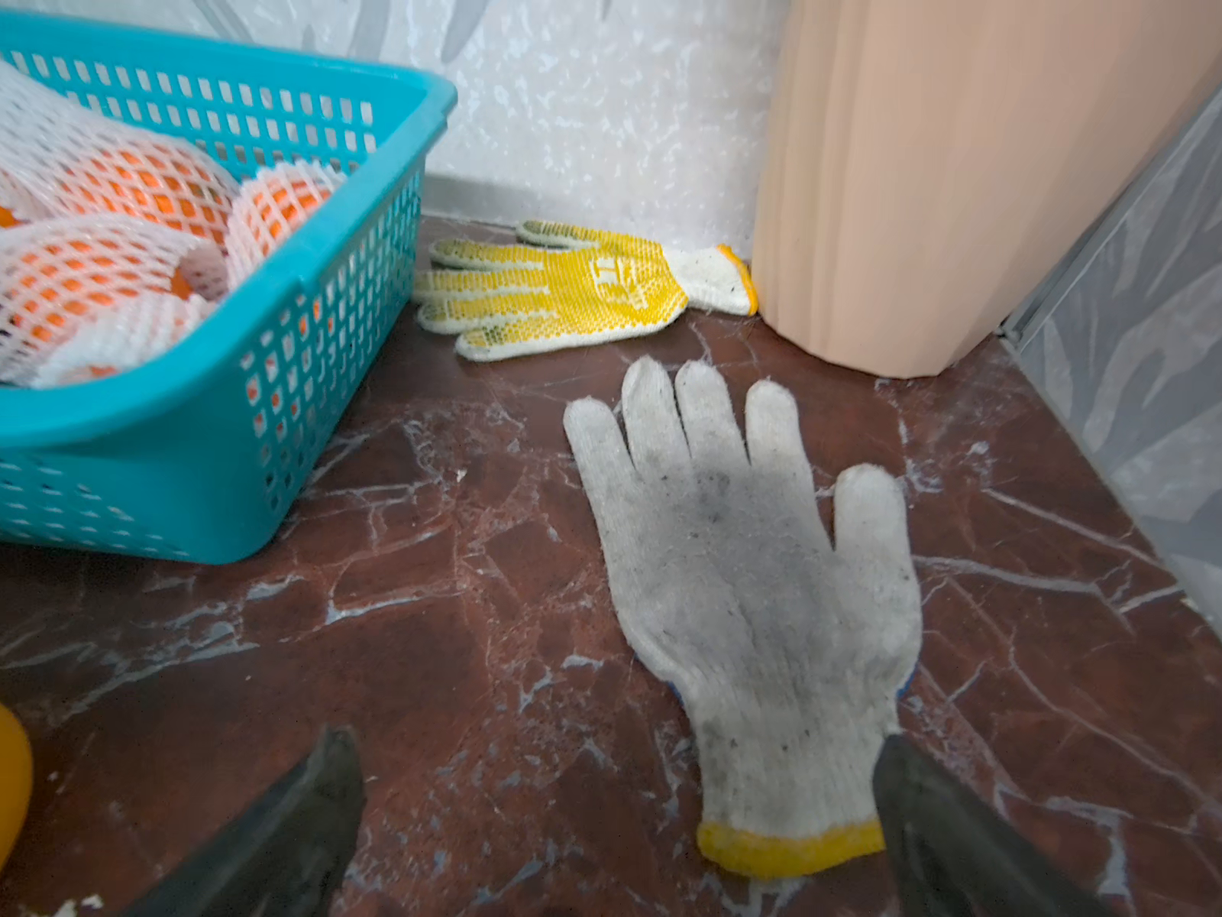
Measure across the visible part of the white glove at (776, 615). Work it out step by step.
Actual size: about 22.0 cm
Opposite edges: (706, 361), (845, 860)
Size in the image = sqrt((845 - 706)^2 + (860 - 361)^2) = 518 px
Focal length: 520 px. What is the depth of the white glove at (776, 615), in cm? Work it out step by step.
Depth = focal length * actual size / size in the image = 520 * 22.0 / 518 = 22.1 cm
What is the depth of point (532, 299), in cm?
32.1
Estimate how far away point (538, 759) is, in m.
0.167
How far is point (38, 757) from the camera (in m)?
0.153
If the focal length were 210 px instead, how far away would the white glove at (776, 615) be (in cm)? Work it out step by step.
Depth = focal length * actual size / size in the image = 210 * 22.0 / 518 = 8.9 cm
